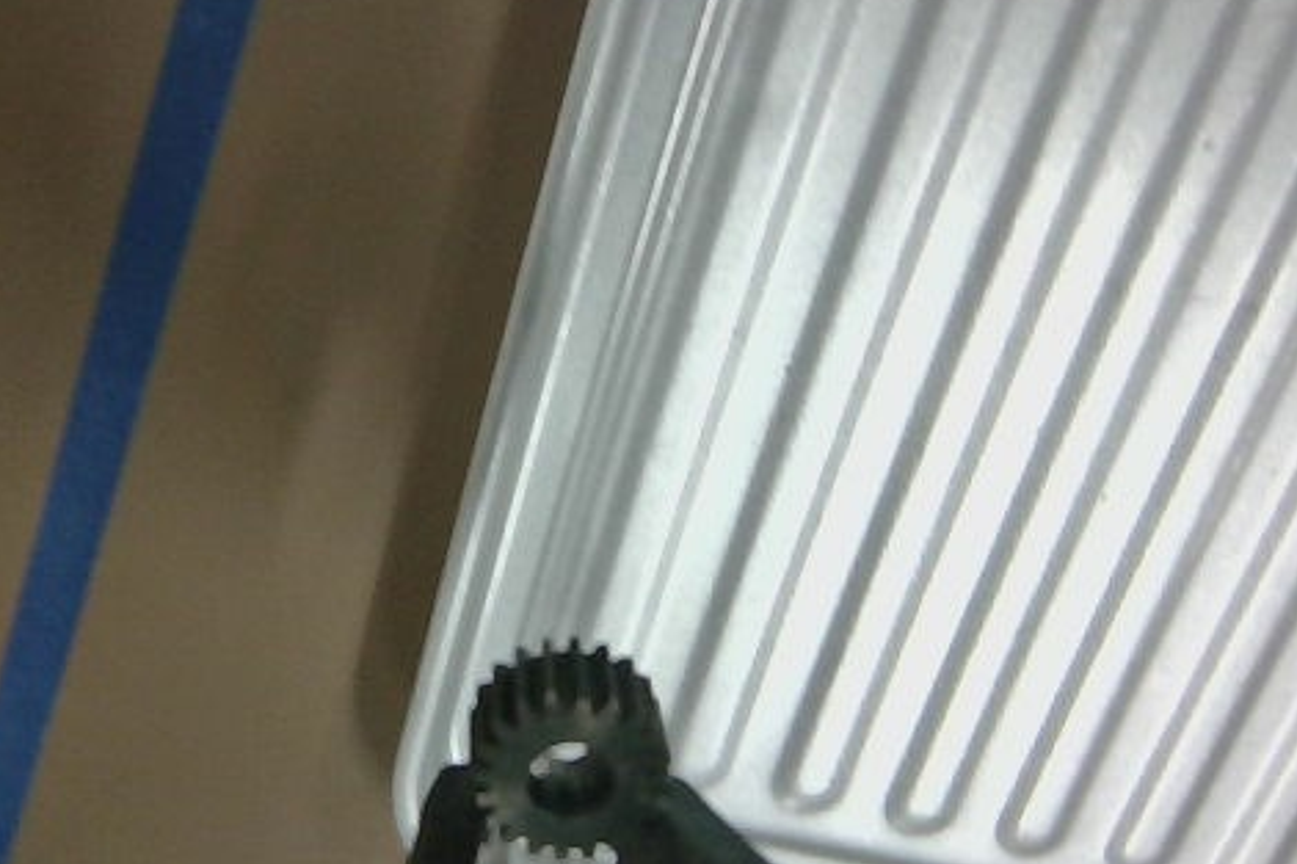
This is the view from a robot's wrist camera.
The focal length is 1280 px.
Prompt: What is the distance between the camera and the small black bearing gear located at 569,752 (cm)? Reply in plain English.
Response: The distance between the lens and the small black bearing gear located at 569,752 is 14.9 cm.

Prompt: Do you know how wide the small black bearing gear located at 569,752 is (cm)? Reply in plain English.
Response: The width across the small black bearing gear located at 569,752 works out to 2.2 cm.

